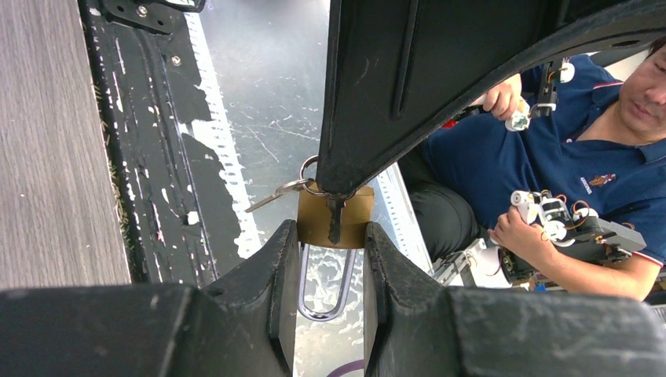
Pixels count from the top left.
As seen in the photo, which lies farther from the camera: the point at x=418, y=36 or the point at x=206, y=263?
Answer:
the point at x=206, y=263
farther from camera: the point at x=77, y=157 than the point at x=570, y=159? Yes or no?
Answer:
no
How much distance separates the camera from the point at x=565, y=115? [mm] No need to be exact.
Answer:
around 853 mm
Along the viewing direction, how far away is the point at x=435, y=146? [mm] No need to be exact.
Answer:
around 1032 mm
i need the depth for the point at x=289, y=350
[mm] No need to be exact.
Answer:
around 109 mm
